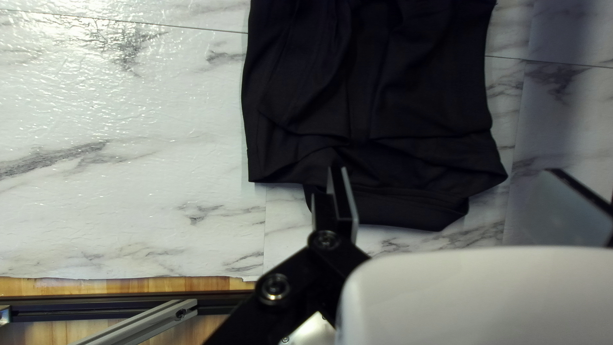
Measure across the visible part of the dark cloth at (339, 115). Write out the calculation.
Real span ≈ 27.8 cm
Edges: (243, 115), (490, 115)
Span in the image = 490 - 243 = 247 px
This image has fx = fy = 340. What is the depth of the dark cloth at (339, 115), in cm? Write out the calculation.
Distance from the camera = focal length * real span / span in the image = 340 * 27.8 / 247 = 38.3 cm
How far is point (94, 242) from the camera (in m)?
0.36
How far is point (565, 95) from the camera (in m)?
0.42
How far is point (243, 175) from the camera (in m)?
0.38
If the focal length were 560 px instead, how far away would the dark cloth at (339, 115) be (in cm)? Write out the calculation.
Distance from the camera = focal length * real span / span in the image = 560 * 27.8 / 247 = 63.0 cm
